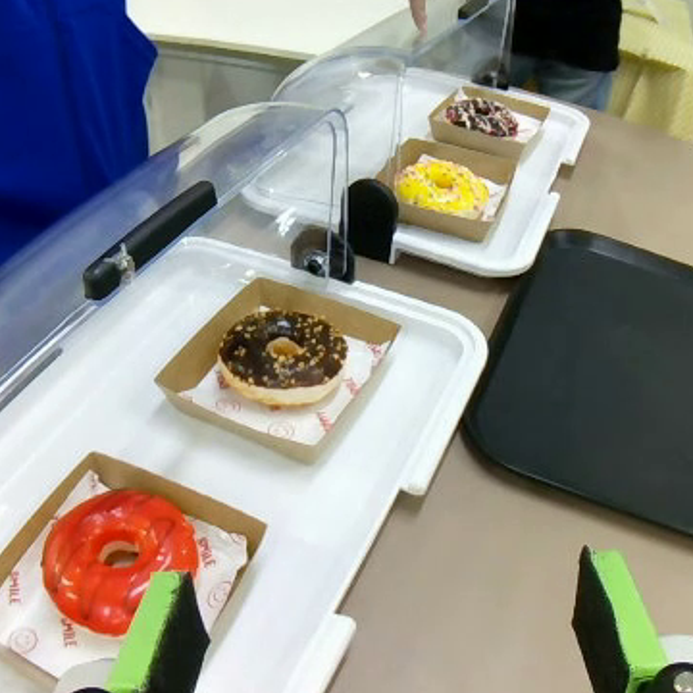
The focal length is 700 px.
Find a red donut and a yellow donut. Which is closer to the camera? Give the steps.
Red donut: pixel (93, 591), depth ≈ 35.3 cm
Yellow donut: pixel (447, 187), depth ≈ 68.4 cm
Depths: 35.3 < 68.4
Answer: red donut
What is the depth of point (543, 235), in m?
0.674
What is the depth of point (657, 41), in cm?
116.1
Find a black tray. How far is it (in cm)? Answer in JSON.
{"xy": [628, 393], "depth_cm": 53.0}
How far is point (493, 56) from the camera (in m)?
0.995
